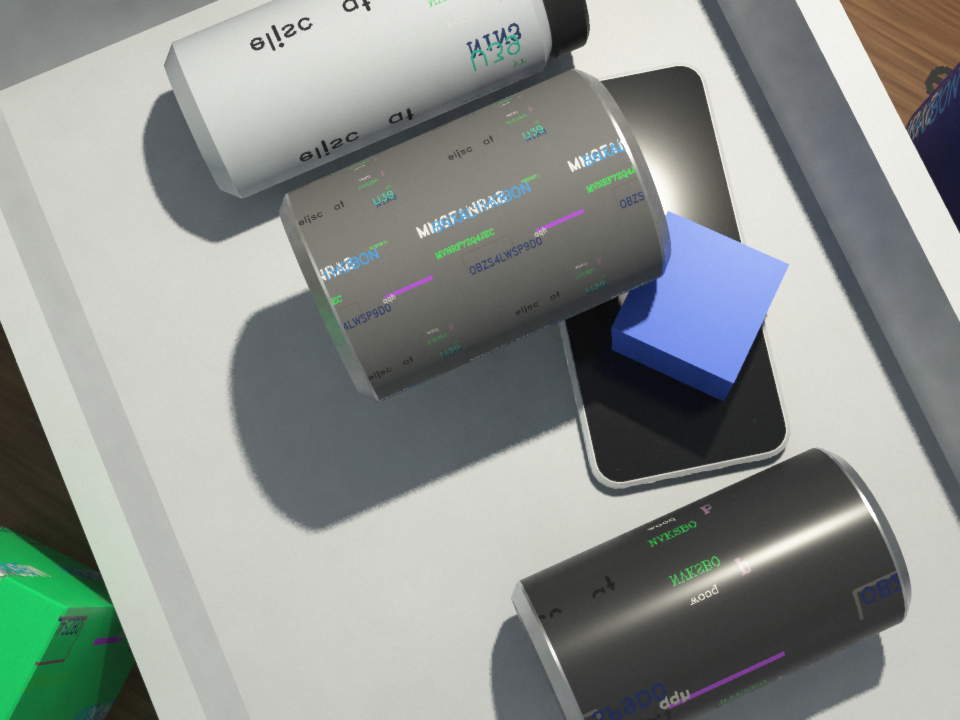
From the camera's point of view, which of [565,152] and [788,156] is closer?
[565,152]

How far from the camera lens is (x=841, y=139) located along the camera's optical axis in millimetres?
498

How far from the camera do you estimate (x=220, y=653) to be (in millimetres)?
513

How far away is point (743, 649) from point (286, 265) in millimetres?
221

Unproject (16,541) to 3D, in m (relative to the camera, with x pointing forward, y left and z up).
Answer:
(0.495, 0.161, -0.063)

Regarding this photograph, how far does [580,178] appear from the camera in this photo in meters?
0.432

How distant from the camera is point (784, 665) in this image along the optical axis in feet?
1.537

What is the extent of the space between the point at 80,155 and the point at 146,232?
0.041 meters

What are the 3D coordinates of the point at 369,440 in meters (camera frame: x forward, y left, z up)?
(0.532, 0.041, -0.030)

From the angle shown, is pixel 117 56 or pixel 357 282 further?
pixel 117 56

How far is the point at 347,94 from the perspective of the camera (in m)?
0.498

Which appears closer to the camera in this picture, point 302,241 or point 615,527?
point 302,241

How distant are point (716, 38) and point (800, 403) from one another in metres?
0.147

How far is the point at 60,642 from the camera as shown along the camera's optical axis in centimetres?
41.0

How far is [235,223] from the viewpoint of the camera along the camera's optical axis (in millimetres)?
546

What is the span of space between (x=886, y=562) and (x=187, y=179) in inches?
11.51

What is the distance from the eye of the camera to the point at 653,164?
54.1cm
